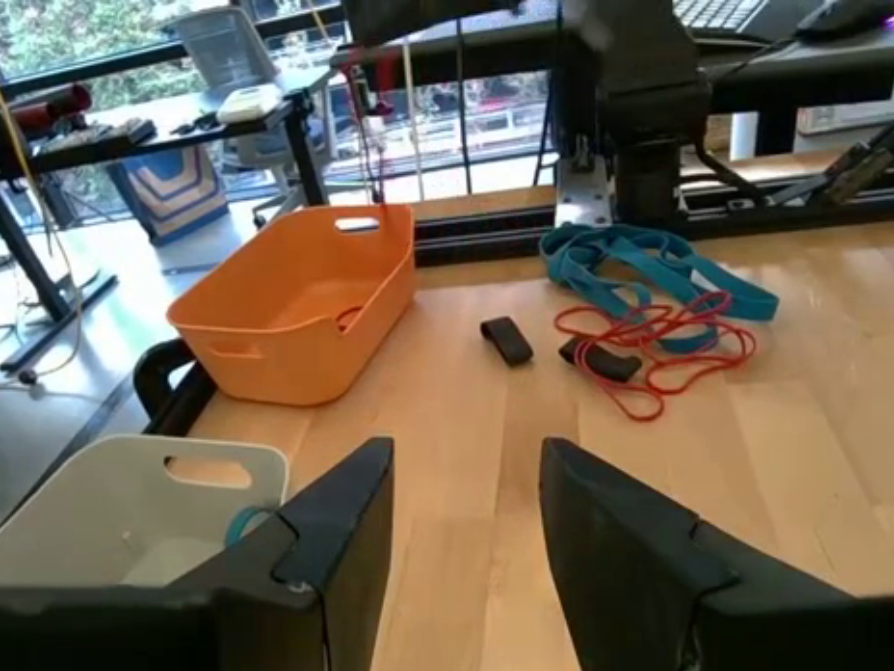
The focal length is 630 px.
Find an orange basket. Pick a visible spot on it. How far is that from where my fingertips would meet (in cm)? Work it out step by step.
Where the fingertips would meet: pixel (474, 462), depth ~ 11.0 cm
Orange basket: pixel (309, 290), depth ~ 60.7 cm
Forward = object depth - fingertip depth = 60.7 - 11.0 = 49.7 cm
Right of the fingertips ~ -11.4 cm
Down from the fingertips ~ -8.0 cm
Distance = sqrt(forward**2 + right**2 + down**2) = sqrt(49.7**2 + (-11.4)**2 + (-8.0)**2) = 51.6 cm
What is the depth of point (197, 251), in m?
3.237
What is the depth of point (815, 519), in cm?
30.0
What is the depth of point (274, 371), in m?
0.445
